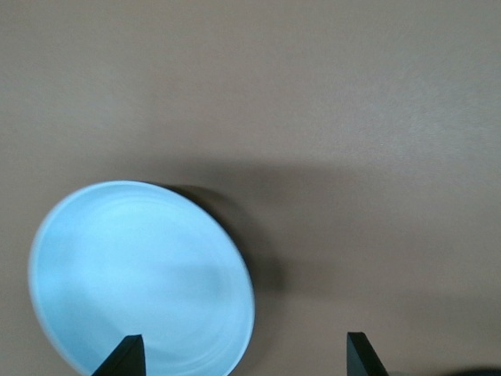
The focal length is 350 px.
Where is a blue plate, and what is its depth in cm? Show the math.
Pixel: (131, 260)
Opposite edges: (33, 242), (250, 334)
Span in pixels = √((250 - 33)² + (334 - 242)²) = 236 px
Physical span ≈ 20.2 cm
Depth = focal length · physical span / span in pixels = 350 · 20.2 / 236 = 30.0 cm
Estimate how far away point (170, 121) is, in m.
0.284
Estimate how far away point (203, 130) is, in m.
0.279
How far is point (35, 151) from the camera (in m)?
0.315
